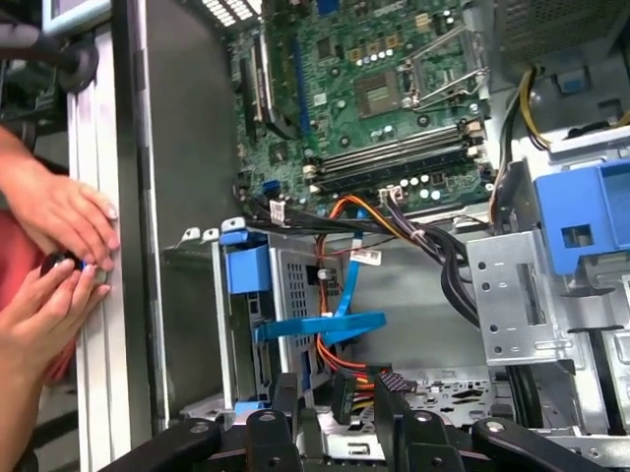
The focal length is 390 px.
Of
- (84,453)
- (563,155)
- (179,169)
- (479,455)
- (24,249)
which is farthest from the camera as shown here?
(24,249)

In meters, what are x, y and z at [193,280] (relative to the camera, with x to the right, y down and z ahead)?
(-0.101, 0.033, 0.327)

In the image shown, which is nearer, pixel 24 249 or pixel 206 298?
pixel 206 298

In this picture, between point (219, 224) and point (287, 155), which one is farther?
point (287, 155)

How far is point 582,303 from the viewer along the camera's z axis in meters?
0.169

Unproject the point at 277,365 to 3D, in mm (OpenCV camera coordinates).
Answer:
(-23, 79, 248)

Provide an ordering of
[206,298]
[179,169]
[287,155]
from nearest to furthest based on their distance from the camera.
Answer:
[179,169], [206,298], [287,155]

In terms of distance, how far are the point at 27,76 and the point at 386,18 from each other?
210.2 cm

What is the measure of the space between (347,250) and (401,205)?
3.05 inches

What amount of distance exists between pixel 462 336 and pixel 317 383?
141mm

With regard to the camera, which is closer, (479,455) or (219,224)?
(479,455)

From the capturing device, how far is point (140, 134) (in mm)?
278

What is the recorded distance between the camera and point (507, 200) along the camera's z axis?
26.3 cm

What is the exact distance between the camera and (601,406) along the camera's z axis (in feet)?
0.548

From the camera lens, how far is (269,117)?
340mm

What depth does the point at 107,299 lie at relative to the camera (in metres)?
0.510

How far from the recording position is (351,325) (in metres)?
0.205

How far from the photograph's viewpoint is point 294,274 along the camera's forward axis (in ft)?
0.916

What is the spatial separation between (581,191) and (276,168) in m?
0.292

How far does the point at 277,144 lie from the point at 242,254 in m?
0.197

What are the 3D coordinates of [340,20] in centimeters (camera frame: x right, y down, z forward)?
(2.8, -22.9, 39.9)

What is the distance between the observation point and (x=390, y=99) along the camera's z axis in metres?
0.369

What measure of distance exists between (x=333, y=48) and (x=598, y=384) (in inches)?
14.31
